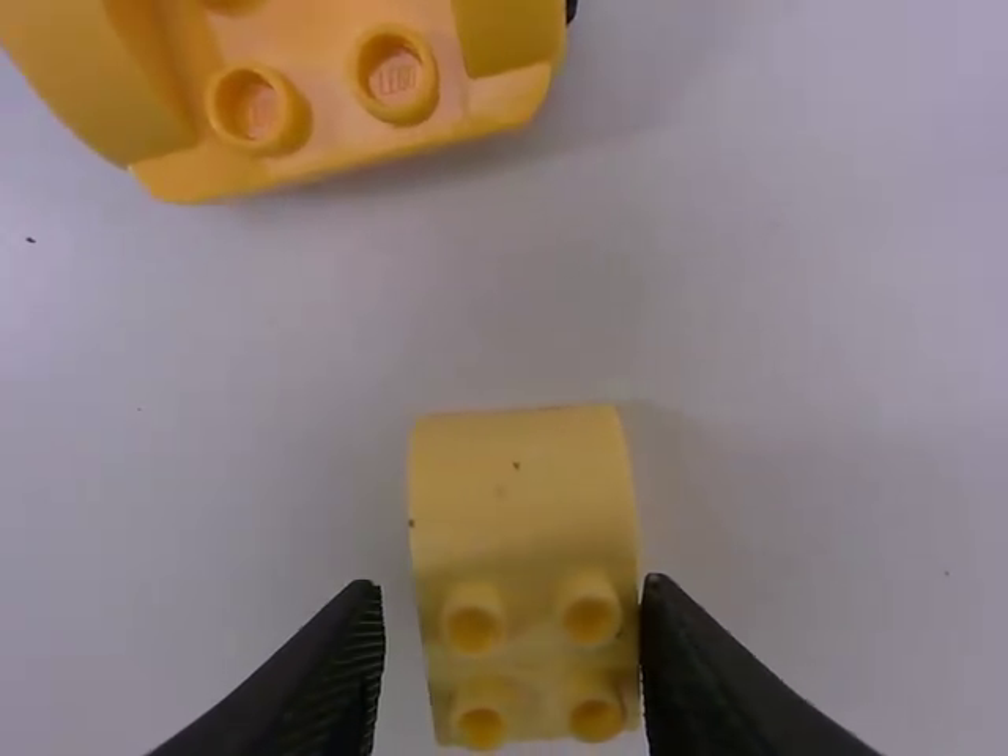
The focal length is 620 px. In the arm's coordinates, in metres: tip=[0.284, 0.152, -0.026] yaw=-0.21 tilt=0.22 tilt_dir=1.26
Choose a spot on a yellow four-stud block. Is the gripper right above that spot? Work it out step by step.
Yellow four-stud block: at (523, 528)
Going straight down, the gripper lands at: (510, 611)
Error right in the picture ~ 0.003 m
Error up in the picture ~ 0.017 m
Picture right, in the arm's axes = (cos(yaw), sin(yaw)) = (cos(-0.21), sin(-0.21)) = (0.978, -0.208)
Picture up, in the arm's axes = (-sin(yaw), cos(yaw)) = (0.208, 0.978)
Move = error right * picture right + error up * picture up = 0.003 * (0.978, -0.208) + 0.017 * (0.208, 0.978) = (0.006, 0.016) m
New position = tip + move = (0.284, 0.152) + (0.006, 0.016) = (0.290, 0.168) m
Distance to move = sqrt(0.006**2 + 0.016**2) = 0.017 m
Lined up (within 0.02 m)? 0.017 < 0.02, so yes
